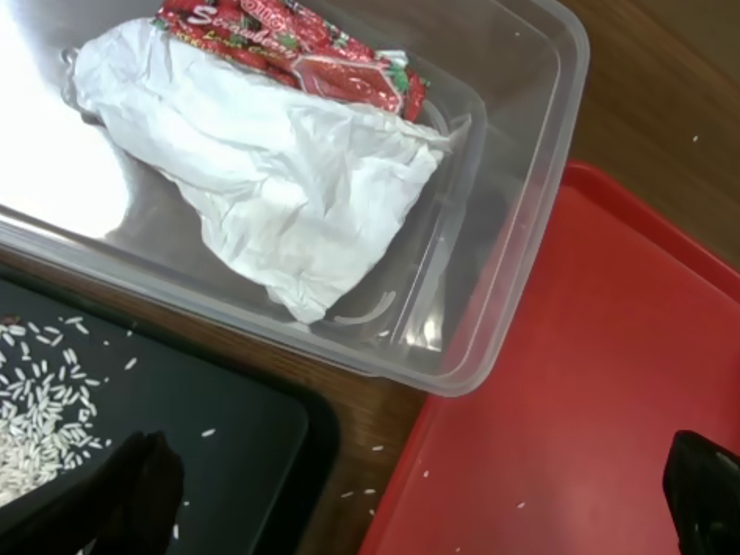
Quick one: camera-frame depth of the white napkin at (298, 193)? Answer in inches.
10.4 in
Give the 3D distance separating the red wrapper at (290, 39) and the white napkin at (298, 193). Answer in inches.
3.2 in
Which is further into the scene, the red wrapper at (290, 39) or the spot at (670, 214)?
the spot at (670, 214)
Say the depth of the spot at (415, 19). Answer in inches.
10.9 in
